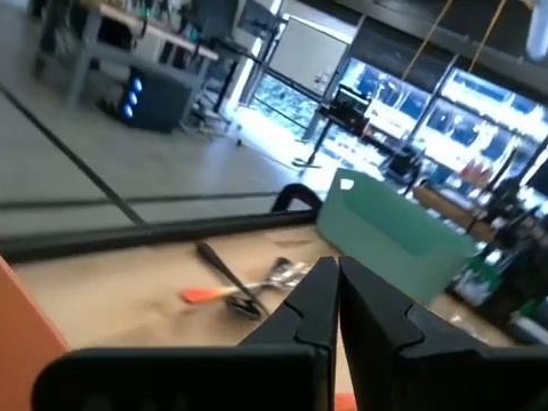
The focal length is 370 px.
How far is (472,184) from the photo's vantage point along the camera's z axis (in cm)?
265.0

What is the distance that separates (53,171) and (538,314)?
2.300 m

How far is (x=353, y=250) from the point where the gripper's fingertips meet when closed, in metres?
0.531

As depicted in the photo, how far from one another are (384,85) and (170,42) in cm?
256.8

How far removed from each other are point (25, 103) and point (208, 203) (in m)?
1.500

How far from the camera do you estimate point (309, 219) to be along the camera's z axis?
0.698 meters

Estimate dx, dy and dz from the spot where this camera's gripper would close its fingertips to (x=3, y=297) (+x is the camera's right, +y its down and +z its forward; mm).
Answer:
(-158, 27, 92)

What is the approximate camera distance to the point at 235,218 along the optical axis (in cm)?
53.9

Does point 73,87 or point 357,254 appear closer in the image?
point 357,254

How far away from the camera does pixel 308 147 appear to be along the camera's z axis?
5.004 m

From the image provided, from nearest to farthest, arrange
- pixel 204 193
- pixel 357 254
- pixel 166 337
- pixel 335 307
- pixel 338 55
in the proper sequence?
pixel 335 307, pixel 166 337, pixel 357 254, pixel 204 193, pixel 338 55

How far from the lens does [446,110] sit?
166.46 inches

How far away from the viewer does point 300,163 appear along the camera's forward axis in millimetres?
4707

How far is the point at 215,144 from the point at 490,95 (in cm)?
315.1

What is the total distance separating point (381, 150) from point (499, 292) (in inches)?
157.92

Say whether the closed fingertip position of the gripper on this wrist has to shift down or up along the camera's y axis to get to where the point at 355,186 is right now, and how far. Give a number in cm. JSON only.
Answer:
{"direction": "up", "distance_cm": 5.8}

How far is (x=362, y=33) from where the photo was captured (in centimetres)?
469.1

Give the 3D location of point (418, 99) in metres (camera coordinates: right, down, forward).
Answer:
(1.752, -1.279, 4.355)

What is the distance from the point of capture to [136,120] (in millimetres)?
3290

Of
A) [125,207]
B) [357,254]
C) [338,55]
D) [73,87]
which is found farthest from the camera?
[338,55]

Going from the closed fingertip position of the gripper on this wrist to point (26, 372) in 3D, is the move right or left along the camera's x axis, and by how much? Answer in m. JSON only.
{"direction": "left", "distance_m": 0.139}

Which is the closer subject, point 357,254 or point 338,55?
point 357,254

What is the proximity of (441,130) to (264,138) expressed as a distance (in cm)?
220.0

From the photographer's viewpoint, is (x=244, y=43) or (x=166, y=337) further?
(x=244, y=43)

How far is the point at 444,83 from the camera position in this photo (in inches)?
166.95

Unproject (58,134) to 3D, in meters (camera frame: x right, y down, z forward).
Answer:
(-1.440, -0.479, 2.594)

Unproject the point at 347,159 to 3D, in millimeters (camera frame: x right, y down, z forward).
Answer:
(957, -595, 4723)
